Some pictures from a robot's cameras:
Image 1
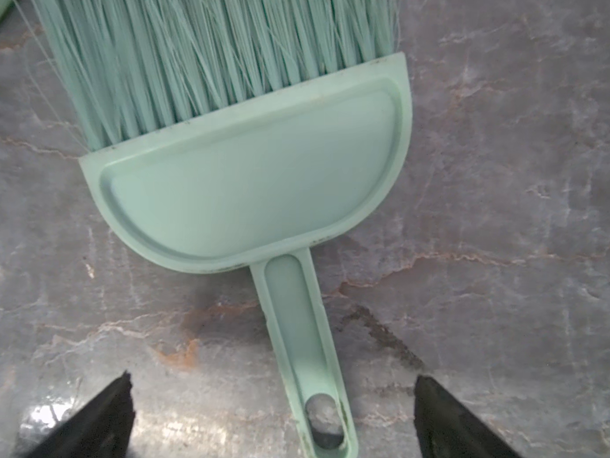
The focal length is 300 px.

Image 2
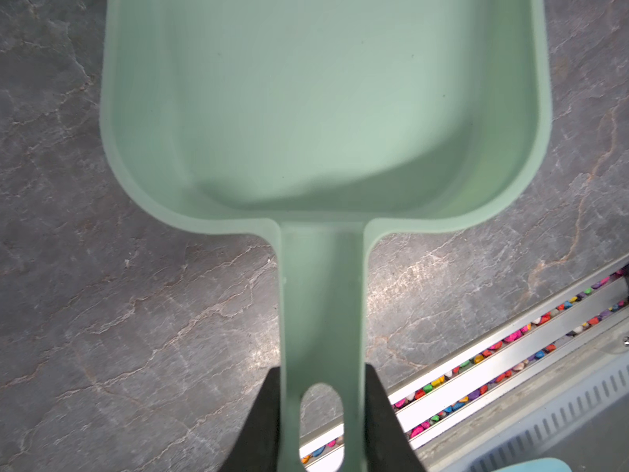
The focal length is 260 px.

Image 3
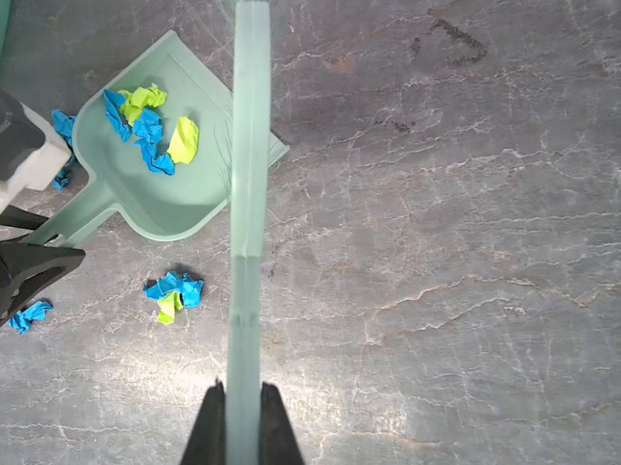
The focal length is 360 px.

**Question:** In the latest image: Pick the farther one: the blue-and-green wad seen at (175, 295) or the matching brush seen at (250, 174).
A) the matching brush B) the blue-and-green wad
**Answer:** B

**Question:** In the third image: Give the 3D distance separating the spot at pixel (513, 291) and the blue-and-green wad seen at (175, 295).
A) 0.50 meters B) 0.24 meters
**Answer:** B

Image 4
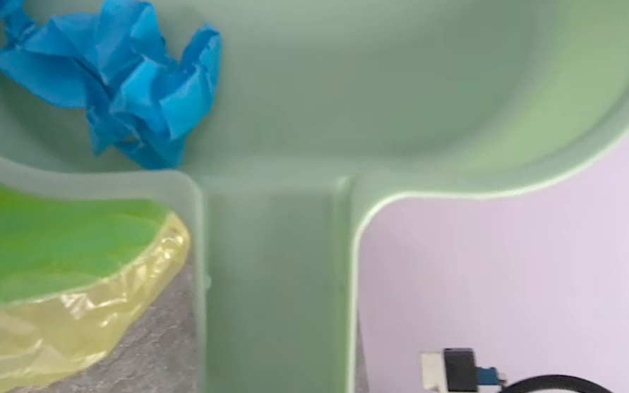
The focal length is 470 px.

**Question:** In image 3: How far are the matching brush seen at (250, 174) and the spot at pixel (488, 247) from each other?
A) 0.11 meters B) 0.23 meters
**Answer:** B

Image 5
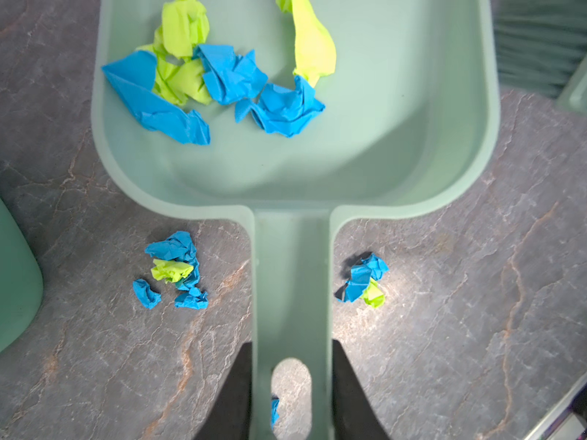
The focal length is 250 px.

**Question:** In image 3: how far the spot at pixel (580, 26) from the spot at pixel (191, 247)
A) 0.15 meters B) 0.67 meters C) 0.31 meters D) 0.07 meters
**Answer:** C

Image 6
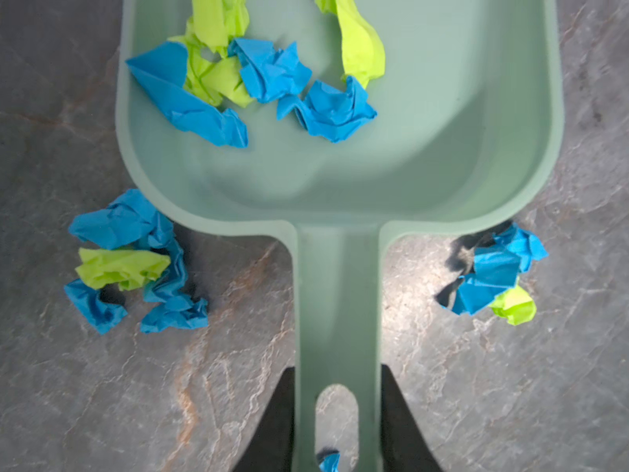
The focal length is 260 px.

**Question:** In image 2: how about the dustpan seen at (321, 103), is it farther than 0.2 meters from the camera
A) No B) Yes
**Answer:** A

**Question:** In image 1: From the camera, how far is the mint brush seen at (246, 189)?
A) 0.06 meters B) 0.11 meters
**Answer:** B

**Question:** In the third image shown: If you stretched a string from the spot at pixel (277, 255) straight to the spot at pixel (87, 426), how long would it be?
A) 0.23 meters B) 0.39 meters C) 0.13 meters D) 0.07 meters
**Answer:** A

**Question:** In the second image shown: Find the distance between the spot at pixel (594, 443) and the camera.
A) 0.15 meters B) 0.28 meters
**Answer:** B

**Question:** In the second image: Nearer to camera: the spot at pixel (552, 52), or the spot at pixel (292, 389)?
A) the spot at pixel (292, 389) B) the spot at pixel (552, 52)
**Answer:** A

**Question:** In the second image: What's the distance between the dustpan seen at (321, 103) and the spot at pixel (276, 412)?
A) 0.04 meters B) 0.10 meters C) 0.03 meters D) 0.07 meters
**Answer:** B

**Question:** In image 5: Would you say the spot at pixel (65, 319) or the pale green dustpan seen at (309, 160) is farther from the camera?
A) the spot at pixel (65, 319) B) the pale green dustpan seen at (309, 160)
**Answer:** A

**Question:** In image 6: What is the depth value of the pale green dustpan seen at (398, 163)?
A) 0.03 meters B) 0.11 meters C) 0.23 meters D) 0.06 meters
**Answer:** B

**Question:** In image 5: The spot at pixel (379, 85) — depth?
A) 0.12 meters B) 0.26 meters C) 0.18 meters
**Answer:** A

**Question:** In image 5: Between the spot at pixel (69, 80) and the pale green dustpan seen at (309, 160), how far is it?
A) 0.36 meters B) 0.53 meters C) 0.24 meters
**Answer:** C

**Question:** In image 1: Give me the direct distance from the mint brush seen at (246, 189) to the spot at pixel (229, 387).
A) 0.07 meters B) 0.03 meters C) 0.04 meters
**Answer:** A

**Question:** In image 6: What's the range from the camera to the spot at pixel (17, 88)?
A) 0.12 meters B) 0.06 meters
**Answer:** A

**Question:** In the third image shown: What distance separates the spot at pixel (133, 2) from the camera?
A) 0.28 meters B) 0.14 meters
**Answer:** A

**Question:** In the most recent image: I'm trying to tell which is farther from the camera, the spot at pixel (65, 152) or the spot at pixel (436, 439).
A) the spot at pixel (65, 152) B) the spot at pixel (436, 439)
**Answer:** B

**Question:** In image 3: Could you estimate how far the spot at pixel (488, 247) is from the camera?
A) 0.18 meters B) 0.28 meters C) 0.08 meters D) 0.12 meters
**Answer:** B

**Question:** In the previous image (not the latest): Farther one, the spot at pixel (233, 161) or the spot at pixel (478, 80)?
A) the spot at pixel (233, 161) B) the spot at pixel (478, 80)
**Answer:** A

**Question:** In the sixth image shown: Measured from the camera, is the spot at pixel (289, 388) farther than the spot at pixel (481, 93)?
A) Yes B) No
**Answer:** B

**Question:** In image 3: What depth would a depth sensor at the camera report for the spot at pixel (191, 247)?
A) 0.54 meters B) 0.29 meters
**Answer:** B

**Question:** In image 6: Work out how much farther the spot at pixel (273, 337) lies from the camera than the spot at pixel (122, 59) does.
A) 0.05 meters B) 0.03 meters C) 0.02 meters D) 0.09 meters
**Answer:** A

